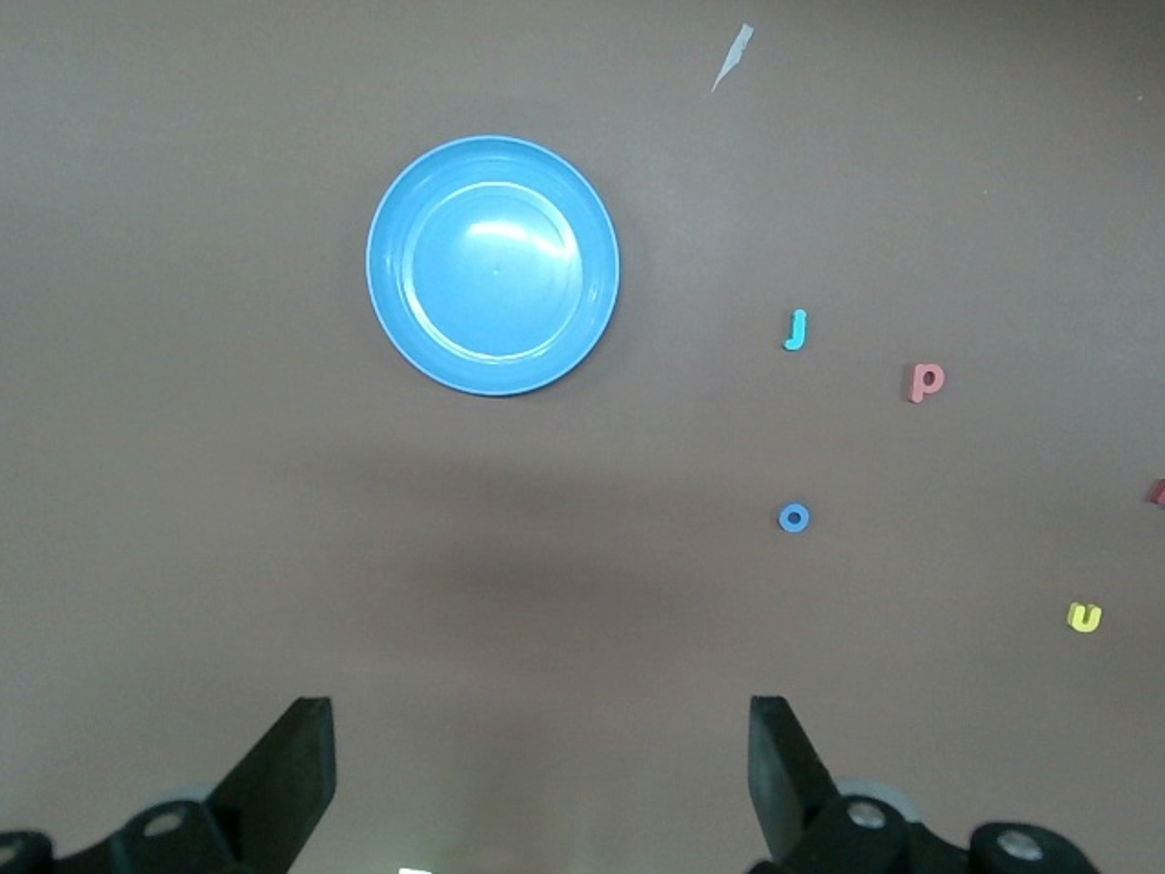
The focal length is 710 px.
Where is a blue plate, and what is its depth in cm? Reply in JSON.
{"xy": [492, 237], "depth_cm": 56.4}
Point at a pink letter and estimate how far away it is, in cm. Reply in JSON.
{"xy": [929, 374], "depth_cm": 58.6}
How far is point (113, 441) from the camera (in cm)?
60.0
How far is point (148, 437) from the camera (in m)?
0.60
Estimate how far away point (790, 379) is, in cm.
58.8
